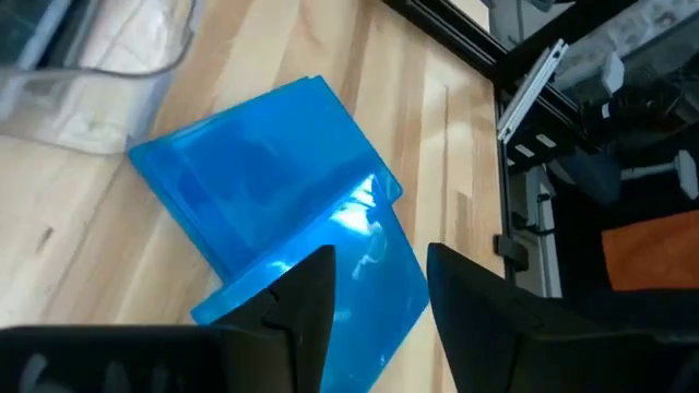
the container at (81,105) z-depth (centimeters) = 23.2
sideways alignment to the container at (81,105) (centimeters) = 19.0 left
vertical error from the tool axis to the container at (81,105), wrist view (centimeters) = 3.5 up
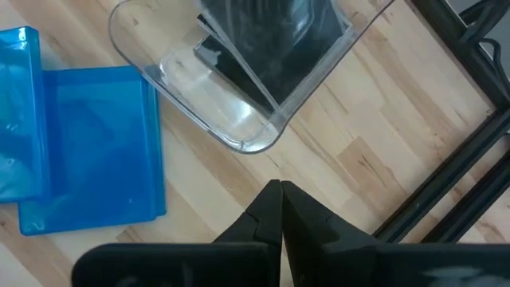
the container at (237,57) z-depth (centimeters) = 31.3
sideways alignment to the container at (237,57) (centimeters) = 3.3 left
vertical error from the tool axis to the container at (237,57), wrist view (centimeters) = 4.6 up
